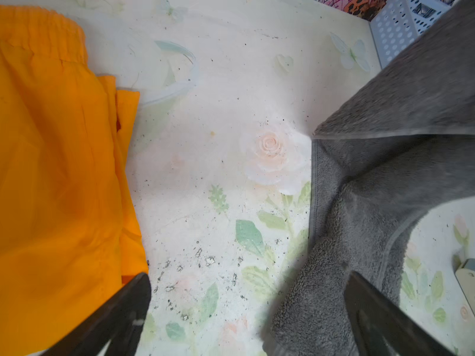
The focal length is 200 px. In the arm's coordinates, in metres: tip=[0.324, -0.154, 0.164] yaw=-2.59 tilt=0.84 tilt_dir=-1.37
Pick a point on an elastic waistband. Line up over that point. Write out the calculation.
Elastic waistband: pixel (35, 28)
Where the gripper would land: (200, 259)
Gap right in the image ≈ -0.167 m
Gap up in the image ≈ 0.191 m
Image right, in the arm's axes = (cos(yaw), sin(yaw)) = (cos(-2.59), sin(-2.59)) = (-0.852, -0.524)
Image up, in the arm's axes = (-sin(yaw), cos(yaw)) = (0.524, -0.852)
Move = gap right × image right + gap up × image up = -0.167 × (-0.852, -0.524) + 0.191 × (0.524, -0.852) = (0.242, -0.075) m
Target = tip + move = (0.324, -0.154) + (0.242, -0.075) = (0.566, -0.229) m
Length of the move = √(0.242² + (-0.075)²) = 0.253 m
Lined up to begin with (within 0.02 m)? 0.253 ≥ 0.02, so no
